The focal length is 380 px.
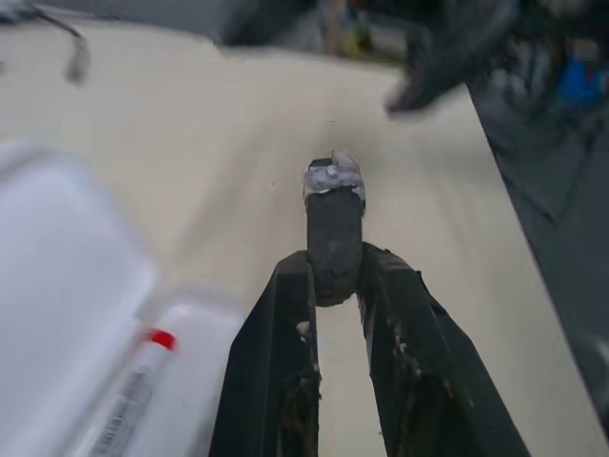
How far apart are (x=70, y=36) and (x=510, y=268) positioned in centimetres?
51.3

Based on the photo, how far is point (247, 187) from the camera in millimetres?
263

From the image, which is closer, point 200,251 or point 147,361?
point 147,361

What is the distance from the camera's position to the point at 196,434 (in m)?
0.150

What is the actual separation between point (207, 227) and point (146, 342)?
8.3 cm

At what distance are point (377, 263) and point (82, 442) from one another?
0.441ft

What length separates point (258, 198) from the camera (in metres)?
0.256

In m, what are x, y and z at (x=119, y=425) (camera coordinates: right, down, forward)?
(-0.073, 0.076, 0.145)

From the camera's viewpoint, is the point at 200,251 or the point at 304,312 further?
the point at 200,251

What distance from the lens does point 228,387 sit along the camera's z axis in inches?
2.37

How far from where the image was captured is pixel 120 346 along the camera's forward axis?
161 mm

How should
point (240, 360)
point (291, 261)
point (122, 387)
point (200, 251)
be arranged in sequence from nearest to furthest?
point (240, 360) < point (291, 261) < point (122, 387) < point (200, 251)

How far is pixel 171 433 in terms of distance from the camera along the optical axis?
149mm

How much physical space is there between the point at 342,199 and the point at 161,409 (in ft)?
0.401

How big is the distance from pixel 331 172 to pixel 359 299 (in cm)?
3.4

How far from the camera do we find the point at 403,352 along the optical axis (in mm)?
62

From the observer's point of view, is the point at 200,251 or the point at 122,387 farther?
the point at 200,251

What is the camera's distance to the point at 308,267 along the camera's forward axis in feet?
0.271

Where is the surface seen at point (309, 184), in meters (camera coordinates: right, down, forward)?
(0.001, -0.013, 0.102)

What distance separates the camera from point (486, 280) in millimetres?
230

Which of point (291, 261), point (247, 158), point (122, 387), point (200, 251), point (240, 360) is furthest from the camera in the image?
point (247, 158)

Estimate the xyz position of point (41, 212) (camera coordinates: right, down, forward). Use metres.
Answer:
(-0.101, -0.007, 0.141)

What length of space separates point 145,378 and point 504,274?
0.214 m
